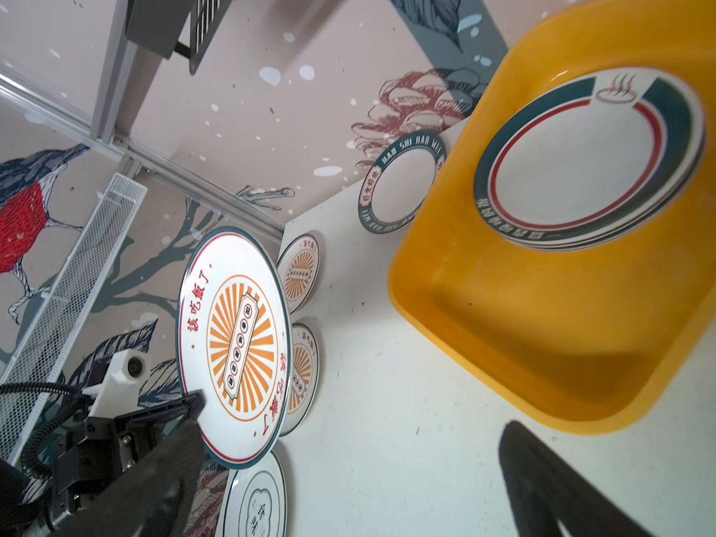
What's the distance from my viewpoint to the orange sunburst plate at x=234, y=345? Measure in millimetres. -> About 246 millimetres.
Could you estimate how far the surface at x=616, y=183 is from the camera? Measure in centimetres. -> I'd estimate 27.6 centimetres.
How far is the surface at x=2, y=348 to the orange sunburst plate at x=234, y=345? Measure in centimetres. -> roughly 51.3 centimetres
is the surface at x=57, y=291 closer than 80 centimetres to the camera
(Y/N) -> Y
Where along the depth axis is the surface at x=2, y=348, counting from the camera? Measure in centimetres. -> Depth: 46.3 centimetres.
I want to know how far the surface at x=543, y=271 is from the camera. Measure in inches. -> The depth is 12.3 inches.
